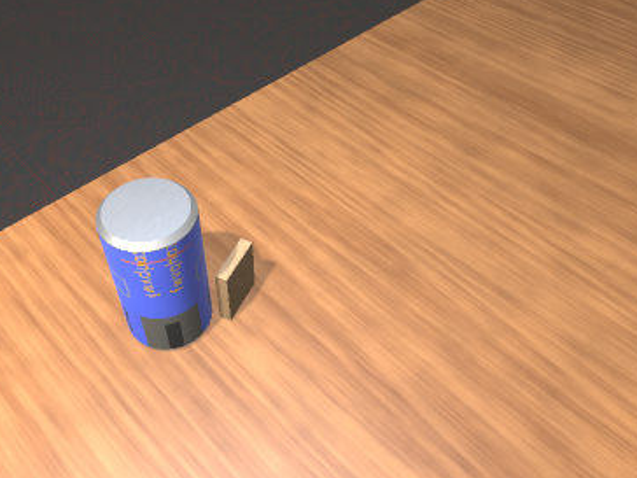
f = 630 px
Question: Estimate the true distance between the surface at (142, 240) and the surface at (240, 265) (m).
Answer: 0.102

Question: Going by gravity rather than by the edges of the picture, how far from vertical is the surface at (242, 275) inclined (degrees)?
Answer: 1

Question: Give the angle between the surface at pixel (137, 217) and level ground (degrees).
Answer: 0

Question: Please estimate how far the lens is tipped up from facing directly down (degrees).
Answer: 41

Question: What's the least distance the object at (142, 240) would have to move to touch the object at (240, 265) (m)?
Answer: 0.006

